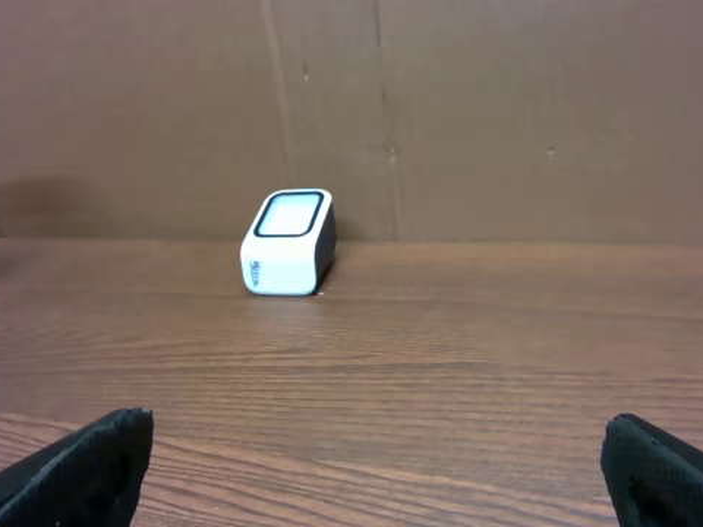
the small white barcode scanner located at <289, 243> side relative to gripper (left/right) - left
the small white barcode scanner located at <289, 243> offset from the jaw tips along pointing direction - 0.410 m
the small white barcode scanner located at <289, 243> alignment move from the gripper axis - 0.100 m left and 0.128 m down
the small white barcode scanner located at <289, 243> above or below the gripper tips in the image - above
